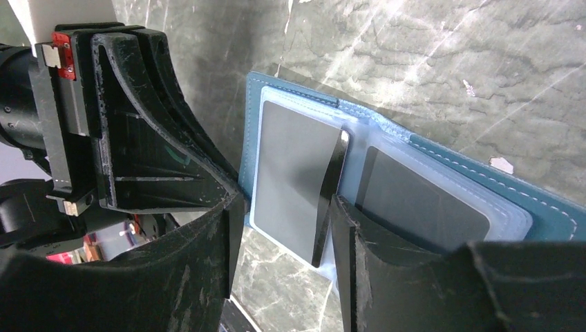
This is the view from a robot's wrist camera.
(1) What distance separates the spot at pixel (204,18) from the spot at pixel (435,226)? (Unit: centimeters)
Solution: Around 19.2 cm.
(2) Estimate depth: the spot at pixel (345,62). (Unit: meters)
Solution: Maybe 0.137 m.
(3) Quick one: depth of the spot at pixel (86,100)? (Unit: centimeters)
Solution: Roughly 14.3 cm.
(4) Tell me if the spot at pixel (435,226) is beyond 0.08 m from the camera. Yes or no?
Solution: yes
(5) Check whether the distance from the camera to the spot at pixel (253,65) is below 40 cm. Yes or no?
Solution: yes
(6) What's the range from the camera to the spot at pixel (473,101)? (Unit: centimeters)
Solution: Roughly 10.6 cm.
